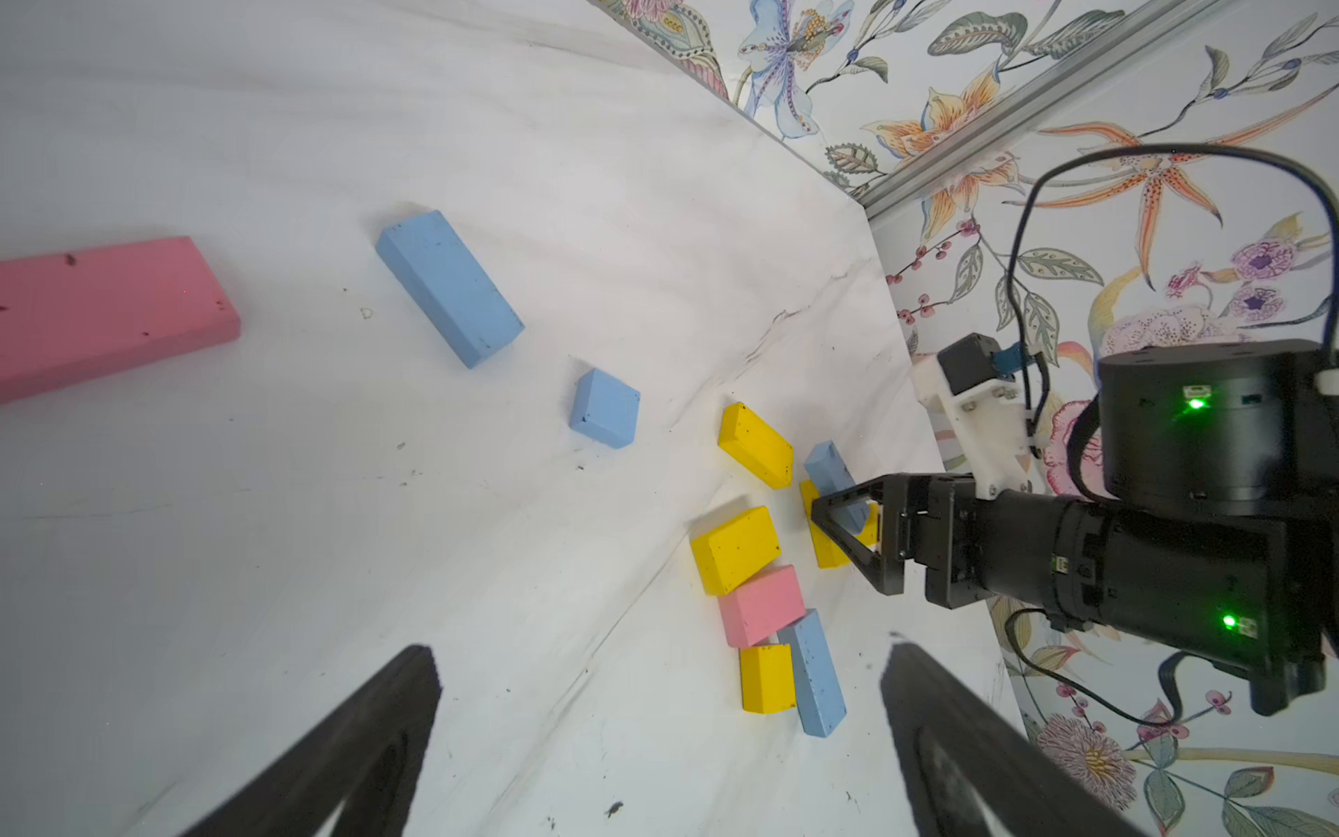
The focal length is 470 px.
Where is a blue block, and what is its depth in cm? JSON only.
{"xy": [420, 248], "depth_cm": 19.6}
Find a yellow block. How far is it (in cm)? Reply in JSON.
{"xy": [750, 440], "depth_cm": 30.8}
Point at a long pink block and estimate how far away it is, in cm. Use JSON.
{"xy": [137, 303], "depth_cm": 13.4}
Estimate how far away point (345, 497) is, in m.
0.166
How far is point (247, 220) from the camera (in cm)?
17.1
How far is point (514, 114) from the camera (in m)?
0.274
